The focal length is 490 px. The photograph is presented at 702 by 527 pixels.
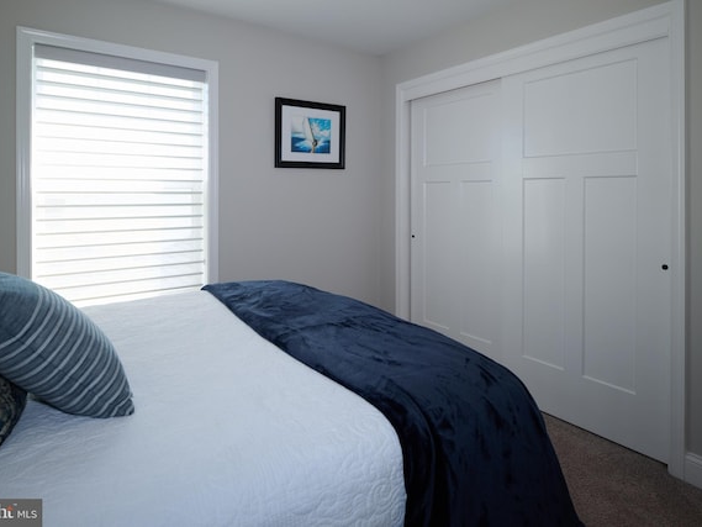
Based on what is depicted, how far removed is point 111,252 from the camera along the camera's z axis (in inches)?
119

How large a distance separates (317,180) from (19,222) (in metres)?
1.97

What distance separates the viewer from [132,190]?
3.06 m

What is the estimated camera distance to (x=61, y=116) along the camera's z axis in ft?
9.23

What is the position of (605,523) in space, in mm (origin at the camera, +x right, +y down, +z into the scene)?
(979, 1003, 1889)

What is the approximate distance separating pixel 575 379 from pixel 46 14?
3571 mm

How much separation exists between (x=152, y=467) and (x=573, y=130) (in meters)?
2.63

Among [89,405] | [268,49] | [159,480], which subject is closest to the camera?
[159,480]

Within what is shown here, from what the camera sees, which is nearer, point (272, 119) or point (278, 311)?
point (278, 311)

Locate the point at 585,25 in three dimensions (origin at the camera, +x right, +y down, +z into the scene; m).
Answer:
(1.23, -1.25, 2.57)

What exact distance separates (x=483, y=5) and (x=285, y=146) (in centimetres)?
160

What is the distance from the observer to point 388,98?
4.01 metres

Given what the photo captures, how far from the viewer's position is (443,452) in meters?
1.15

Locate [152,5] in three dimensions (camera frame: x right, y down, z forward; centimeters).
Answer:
(-122, -158, 301)

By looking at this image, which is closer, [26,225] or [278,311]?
[278,311]

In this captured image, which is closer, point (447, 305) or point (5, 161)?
point (5, 161)

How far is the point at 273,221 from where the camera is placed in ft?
11.9

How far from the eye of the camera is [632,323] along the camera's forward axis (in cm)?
248

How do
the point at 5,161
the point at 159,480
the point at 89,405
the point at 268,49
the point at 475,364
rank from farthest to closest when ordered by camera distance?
1. the point at 268,49
2. the point at 5,161
3. the point at 475,364
4. the point at 89,405
5. the point at 159,480

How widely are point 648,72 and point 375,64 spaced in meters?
2.22

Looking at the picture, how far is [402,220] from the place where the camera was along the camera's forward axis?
3923 mm

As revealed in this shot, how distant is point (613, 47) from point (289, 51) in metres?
2.15

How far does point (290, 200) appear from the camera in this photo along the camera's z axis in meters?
3.69
